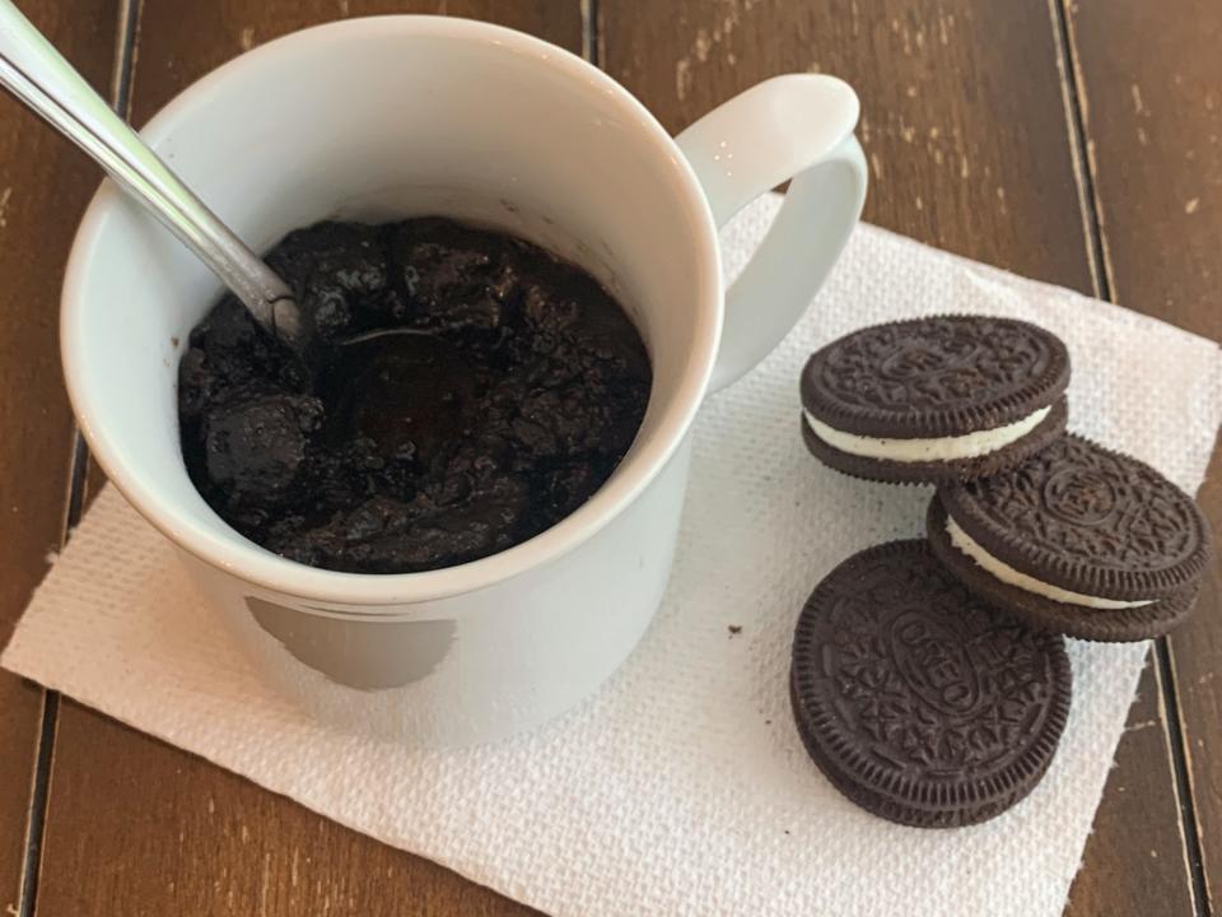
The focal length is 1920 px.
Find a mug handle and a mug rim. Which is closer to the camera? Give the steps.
Mug handle: at (807, 212), depth ~ 28.1 cm
Mug rim: at (477, 569), depth ~ 23.4 cm
Depths: 23.4 < 28.1
Answer: mug rim
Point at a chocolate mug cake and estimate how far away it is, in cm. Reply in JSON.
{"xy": [411, 398], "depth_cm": 28.5}
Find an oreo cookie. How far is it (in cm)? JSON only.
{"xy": [924, 692], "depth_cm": 30.2}
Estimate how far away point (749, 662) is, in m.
0.312
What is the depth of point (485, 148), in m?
0.282
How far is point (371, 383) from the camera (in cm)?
28.8
